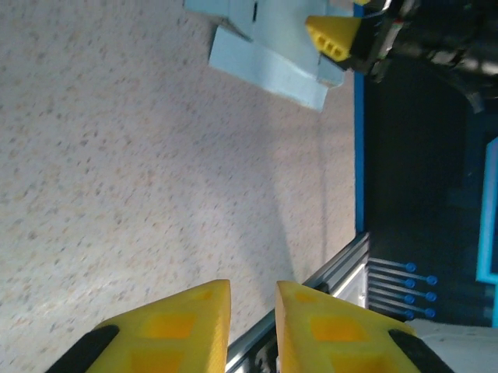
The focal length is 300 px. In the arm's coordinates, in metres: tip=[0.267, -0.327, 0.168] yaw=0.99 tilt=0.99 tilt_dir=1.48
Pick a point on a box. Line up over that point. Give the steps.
Box: at (268, 54)
Going straight down, the gripper lands at: (54, 230)
Error right in the picture ~ 0.206 m
Error up in the picture ~ 0.159 m
Picture right, in the arm's axes = (cos(yaw), sin(yaw)) = (cos(0.99), sin(0.99)) = (0.549, 0.836)
Picture up, in the arm's axes = (-sin(yaw), cos(yaw)) = (-0.836, 0.549)
Move = error right * picture right + error up * picture up = 0.206 * (0.549, 0.836) + 0.159 * (-0.836, 0.549) = (-0.020, 0.260) m
Goal = tip + move = (0.267, -0.327) + (-0.020, 0.260) = (0.247, -0.067) m
Distance to move = sqrt((-0.020)**2 + 0.260**2) = 0.261 m
Already lined up (within 0.02 m)? 0.261 >= 0.02, so no
